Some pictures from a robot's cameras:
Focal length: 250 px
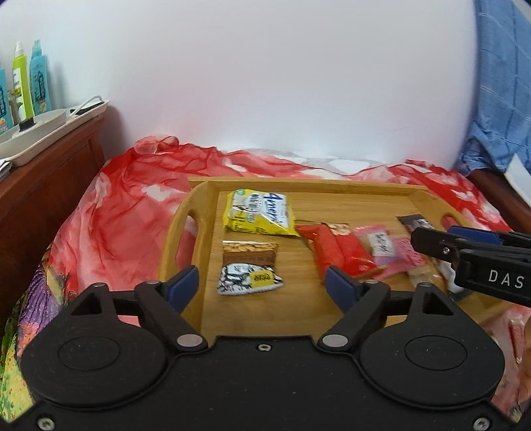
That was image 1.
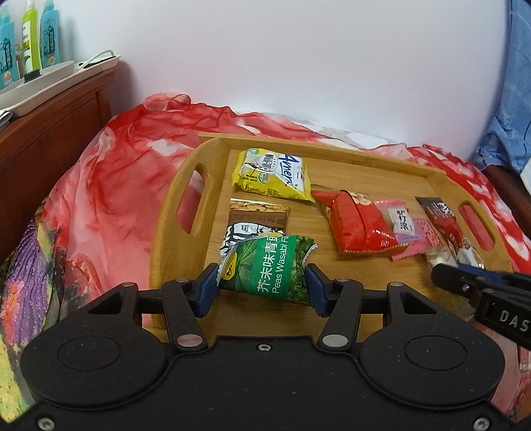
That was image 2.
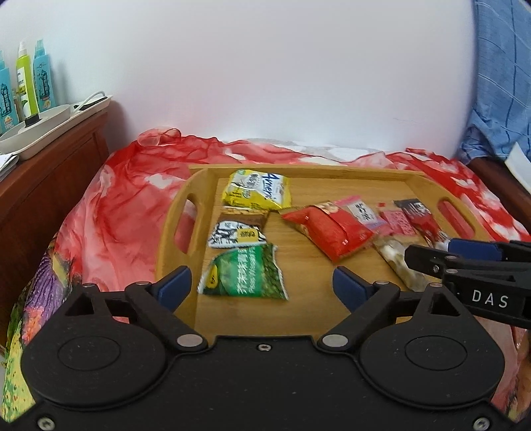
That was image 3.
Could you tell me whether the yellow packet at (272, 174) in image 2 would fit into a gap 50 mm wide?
no

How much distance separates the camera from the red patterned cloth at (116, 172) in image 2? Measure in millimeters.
roughly 272 mm

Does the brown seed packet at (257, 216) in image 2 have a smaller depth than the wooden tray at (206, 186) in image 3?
yes

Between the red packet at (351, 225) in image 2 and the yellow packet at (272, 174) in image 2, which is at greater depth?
the yellow packet

